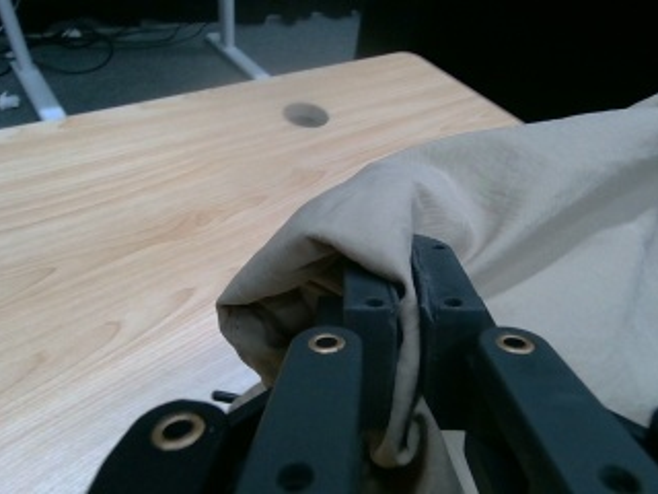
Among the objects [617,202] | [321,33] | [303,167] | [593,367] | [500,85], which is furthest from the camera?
[321,33]

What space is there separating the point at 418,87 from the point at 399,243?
537 mm

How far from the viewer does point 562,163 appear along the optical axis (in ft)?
0.465

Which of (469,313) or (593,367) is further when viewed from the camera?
(593,367)

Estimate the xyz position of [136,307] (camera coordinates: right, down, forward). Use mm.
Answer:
(-125, 40, 297)

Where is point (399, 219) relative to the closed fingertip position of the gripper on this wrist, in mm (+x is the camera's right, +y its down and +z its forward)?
(1, -14, -12)

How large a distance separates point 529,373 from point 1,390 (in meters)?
0.286

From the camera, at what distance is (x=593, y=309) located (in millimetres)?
138

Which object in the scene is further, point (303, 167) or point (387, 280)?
point (303, 167)

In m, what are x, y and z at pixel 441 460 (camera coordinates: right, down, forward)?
(0.021, 0.040, 0.082)

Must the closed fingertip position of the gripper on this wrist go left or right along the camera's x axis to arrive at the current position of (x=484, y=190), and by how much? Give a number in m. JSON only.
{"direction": "right", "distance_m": 0.034}

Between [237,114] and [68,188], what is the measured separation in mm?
180

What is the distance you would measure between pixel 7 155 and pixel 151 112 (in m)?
0.128

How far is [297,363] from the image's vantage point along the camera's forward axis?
6.7 centimetres

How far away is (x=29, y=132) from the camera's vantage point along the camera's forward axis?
0.400 meters

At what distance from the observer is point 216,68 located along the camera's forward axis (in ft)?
6.089

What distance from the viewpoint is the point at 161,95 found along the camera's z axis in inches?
65.23

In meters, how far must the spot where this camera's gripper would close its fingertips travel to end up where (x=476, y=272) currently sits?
0.030

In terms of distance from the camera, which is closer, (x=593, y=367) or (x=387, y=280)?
(x=387, y=280)

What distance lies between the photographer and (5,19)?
4.818ft

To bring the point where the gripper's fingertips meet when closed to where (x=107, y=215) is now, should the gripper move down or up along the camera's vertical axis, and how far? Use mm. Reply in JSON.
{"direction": "up", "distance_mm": 32}

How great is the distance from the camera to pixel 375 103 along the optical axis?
1.736 ft

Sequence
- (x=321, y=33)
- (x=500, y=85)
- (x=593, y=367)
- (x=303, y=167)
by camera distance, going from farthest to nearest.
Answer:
(x=321, y=33)
(x=500, y=85)
(x=303, y=167)
(x=593, y=367)

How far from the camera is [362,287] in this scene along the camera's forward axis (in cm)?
8.6

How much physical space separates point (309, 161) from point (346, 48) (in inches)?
76.98

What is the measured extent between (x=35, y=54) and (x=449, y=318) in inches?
83.26

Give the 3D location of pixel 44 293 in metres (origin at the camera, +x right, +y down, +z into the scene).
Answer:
(-0.183, 0.030, 0.294)
